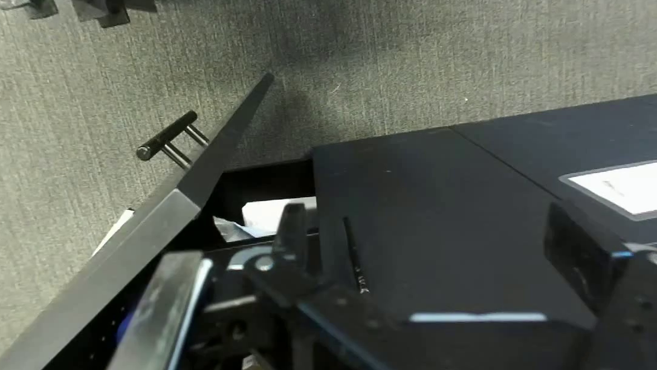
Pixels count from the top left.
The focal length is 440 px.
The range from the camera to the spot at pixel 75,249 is 112 centimetres.
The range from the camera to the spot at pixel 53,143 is 104 centimetres.
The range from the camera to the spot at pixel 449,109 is 99 centimetres.
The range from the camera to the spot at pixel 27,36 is 96 centimetres.
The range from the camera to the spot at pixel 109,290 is 31 centimetres.
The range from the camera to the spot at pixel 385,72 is 97 centimetres.
